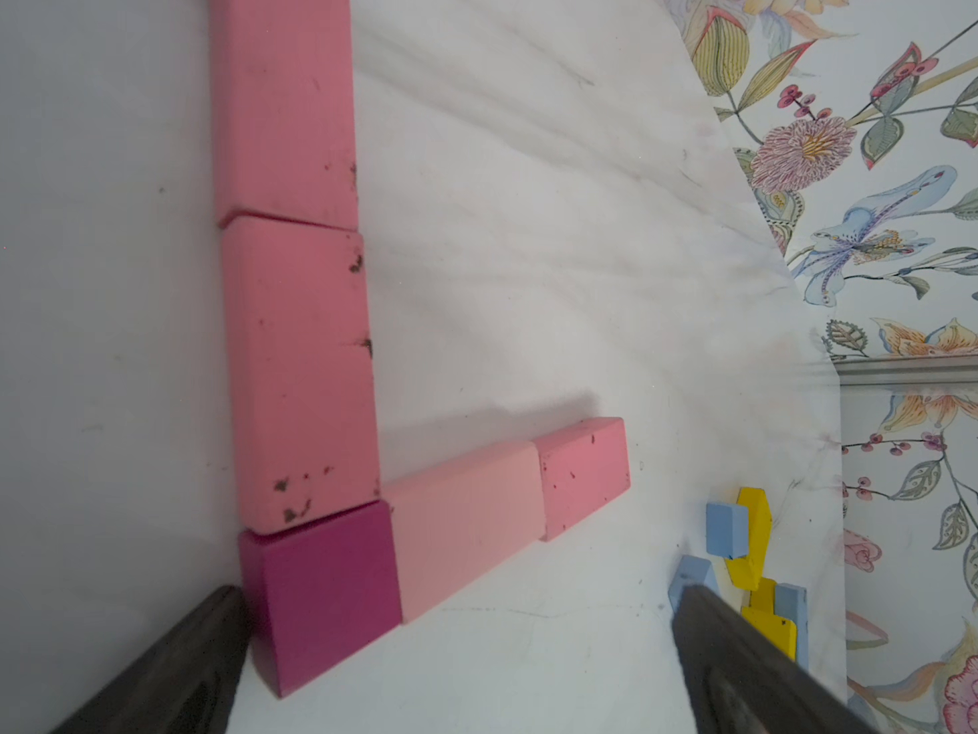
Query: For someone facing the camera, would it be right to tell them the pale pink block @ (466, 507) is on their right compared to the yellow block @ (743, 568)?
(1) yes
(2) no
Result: 1
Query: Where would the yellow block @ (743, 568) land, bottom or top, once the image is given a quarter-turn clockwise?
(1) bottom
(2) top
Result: 1
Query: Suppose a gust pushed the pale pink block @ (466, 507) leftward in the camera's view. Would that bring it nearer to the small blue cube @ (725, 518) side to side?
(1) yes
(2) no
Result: 2
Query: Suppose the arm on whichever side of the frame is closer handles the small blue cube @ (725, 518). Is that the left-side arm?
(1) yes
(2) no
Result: 2
